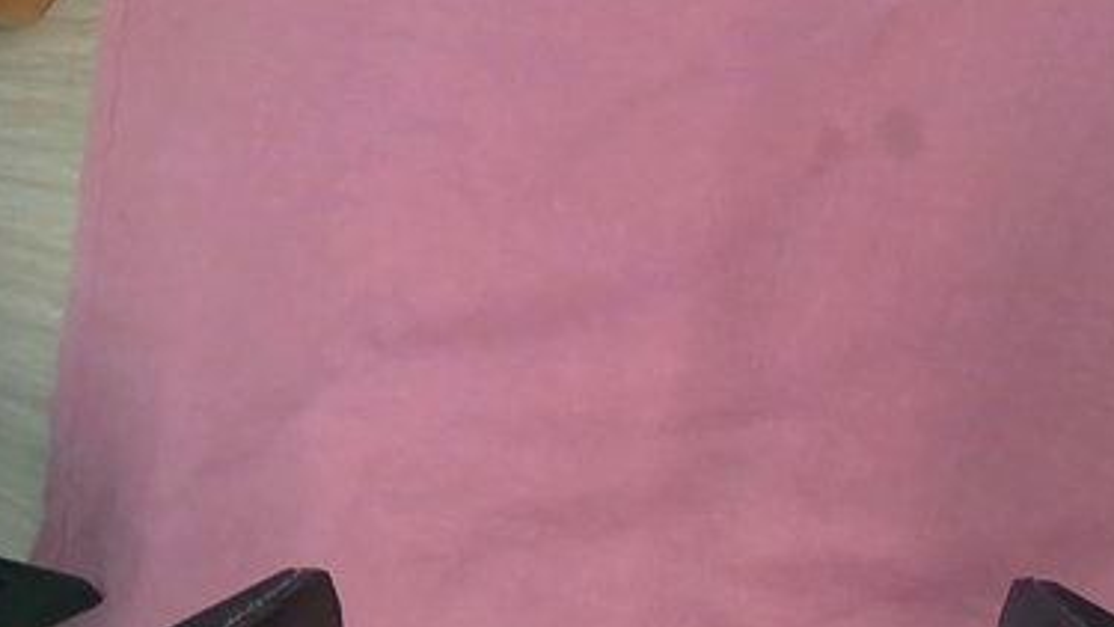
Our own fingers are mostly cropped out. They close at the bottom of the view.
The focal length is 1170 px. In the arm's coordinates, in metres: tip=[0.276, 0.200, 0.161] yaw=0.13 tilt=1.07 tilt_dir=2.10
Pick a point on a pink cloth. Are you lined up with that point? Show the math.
Pink cloth: pixel (699, 212)
Where the gripper would land, going straight down: (1034, 576)
Offset right in the image ≈ -0.090 m
Offset up in the image ≈ 0.098 m
Image right, in the arm's axes = (cos(yaw), sin(yaw)) = (cos(0.13), sin(0.13)) = (0.992, 0.130)
Image up, in the arm's axes = (-sin(yaw), cos(yaw)) = (-0.130, 0.992)
Move = offset right * image right + offset up * image up = -0.090 * (0.992, 0.130) + 0.098 * (-0.130, 0.992) = (-0.102, 0.086) m
Target = tip + move = (0.276, 0.200) + (-0.102, 0.086) = (0.174, 0.286) m
Length of the move = sqrt((-0.102)^2 + 0.086^2) = 0.133 m
Lined up (within 0.02 m)? 0.133 >= 0.02, so no
